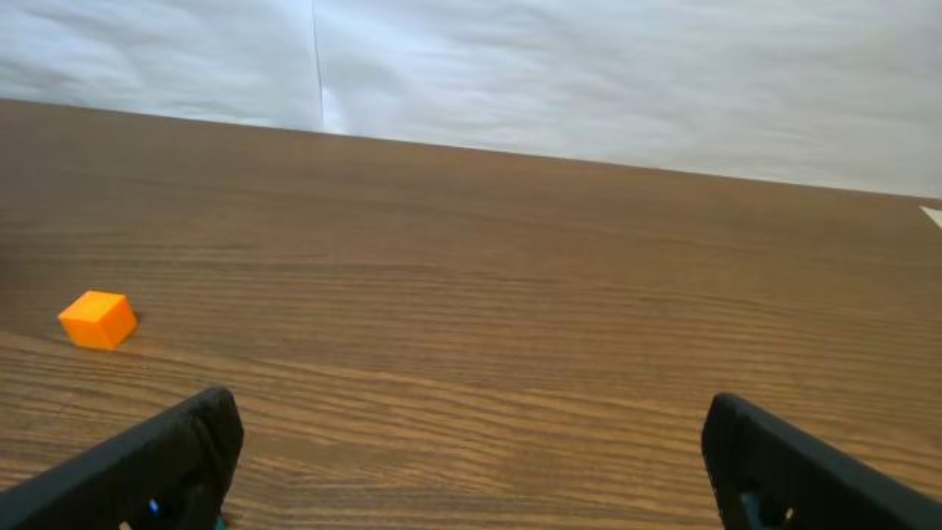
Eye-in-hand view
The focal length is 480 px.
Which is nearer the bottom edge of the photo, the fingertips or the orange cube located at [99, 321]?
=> the fingertips
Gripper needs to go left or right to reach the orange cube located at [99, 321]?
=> left
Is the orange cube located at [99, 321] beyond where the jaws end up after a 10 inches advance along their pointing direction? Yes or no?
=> no
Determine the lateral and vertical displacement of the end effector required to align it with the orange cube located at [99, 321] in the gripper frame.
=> 9.3 inches left, 3.8 inches down
